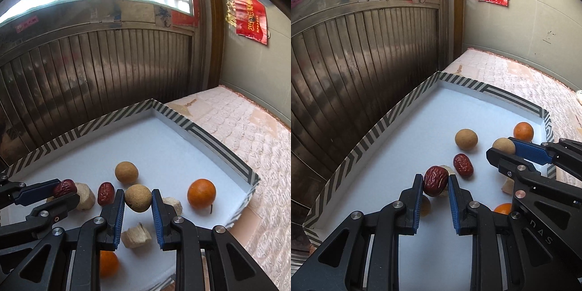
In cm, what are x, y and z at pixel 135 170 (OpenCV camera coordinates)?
(-1.1, 2.8, 15.3)

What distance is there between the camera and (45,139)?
0.879 ft

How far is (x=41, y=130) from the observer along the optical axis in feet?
0.828

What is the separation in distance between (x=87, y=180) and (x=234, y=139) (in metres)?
0.264

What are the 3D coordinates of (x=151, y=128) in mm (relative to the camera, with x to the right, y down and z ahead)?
(11, -30, 242)

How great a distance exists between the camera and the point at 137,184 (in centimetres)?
11.3

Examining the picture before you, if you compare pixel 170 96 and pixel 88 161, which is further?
pixel 170 96

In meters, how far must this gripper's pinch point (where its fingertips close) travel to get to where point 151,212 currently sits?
0.030

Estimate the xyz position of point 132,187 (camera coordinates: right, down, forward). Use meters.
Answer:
(-0.010, 0.035, 0.110)

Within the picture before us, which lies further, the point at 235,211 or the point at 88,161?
the point at 88,161

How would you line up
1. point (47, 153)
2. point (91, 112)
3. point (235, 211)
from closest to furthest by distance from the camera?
point (235, 211) < point (47, 153) < point (91, 112)

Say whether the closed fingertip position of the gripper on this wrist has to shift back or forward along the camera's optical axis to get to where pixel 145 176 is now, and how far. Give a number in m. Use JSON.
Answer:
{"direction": "forward", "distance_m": 0.046}

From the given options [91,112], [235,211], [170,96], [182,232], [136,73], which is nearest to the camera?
[182,232]

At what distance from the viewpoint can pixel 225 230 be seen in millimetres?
60

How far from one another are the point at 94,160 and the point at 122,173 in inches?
2.54

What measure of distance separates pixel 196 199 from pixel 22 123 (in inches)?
13.51

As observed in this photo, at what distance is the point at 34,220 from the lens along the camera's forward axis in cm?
6.2

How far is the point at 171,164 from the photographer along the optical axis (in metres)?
0.184

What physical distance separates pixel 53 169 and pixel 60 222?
8.9 cm

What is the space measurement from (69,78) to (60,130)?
0.423ft

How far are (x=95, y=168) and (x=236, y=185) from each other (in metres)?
0.198

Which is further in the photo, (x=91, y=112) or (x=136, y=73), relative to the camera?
(x=136, y=73)

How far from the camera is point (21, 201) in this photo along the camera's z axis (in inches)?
3.12

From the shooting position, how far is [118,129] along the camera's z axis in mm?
239

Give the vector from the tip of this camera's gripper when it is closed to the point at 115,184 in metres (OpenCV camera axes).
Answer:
(-0.028, -0.002, 0.037)

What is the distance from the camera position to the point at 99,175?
0.561ft

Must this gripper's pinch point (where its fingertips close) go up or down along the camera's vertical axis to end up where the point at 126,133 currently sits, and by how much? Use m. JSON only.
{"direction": "up", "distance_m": 0.069}
